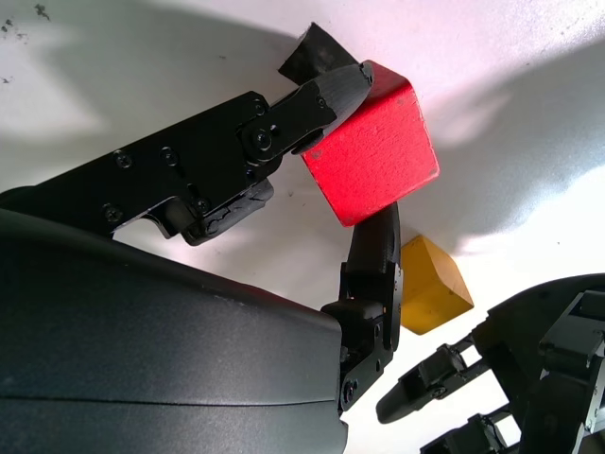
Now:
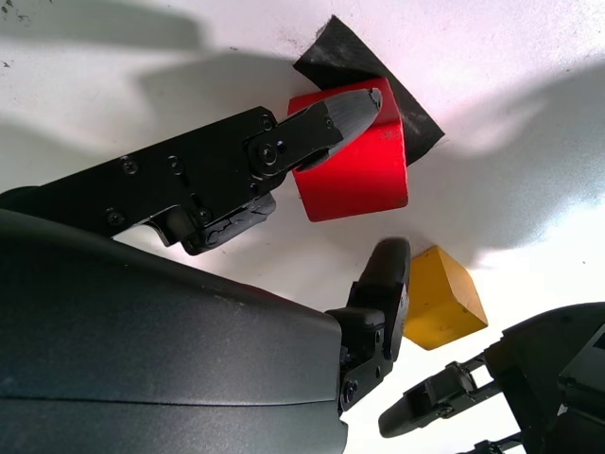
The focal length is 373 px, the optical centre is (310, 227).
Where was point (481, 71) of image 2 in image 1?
[450, 68]
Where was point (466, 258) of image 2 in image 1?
[450, 245]
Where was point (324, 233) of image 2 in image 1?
[315, 228]
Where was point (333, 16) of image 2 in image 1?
[312, 23]
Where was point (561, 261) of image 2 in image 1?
[537, 243]
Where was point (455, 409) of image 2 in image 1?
[447, 389]
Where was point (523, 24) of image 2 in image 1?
[484, 24]
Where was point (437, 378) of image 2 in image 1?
[429, 361]
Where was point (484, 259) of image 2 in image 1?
[467, 245]
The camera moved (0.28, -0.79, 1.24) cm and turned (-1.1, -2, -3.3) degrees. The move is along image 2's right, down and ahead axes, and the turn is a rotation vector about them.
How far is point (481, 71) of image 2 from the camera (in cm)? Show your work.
Same point in image 1: (450, 68)
Lens distortion: small
With the camera's turn undone = (450, 68) rotated by (1.1, 2, 3.3) degrees = (476, 66)
Shift in x = 476 − 481 = -5 px, too small to triangulate
Depth by eye ≈ 17.6 cm
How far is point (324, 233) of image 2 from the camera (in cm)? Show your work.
Same point in image 1: (315, 228)
Lens distortion: small
With the camera's turn undone = (315, 228) rotated by (1.1, 2, 3.3) degrees = (328, 222)
Shift in y = 222 − 233 = -11 px
Pixels from centre = 222 − 227 = -5 px
Depth = (focal length × move down − pixels from centre × move ahead) ÷ shift = (373 × (-0.79) − (-5) × 1.24) ÷ (-11) = (-294.67 − (-6.2)) ÷ (-11) = -288.47 ÷ (-11) = 26.2 cm
